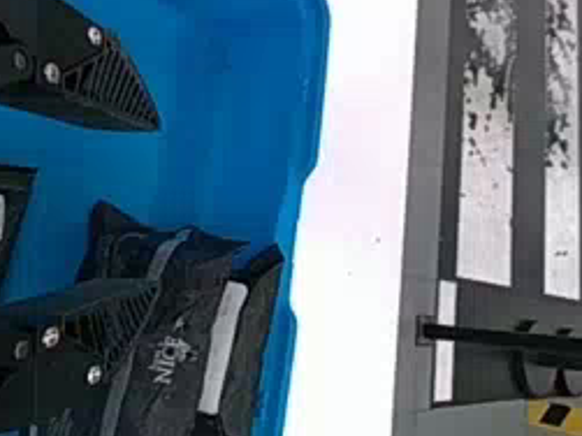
depth at point (381, 140): 454 millimetres
closer: point (193, 233) or point (388, 235): point (193, 233)
farther item, point (323, 411) vs point (121, 251): point (323, 411)
depth of point (186, 163): 324 millimetres
point (117, 182) camera depth: 297 millimetres
